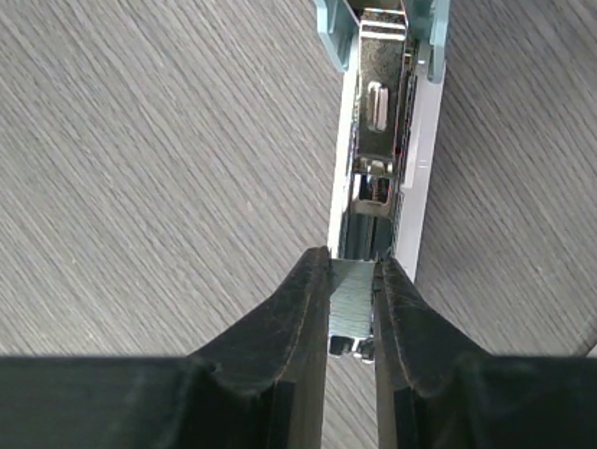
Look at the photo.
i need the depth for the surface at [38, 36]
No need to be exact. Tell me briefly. Somewhere near 20 centimetres.
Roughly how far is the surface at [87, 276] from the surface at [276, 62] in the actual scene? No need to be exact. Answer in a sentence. It's about 11 centimetres.
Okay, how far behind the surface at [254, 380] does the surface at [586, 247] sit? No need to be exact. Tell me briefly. Close to 10 centimetres.
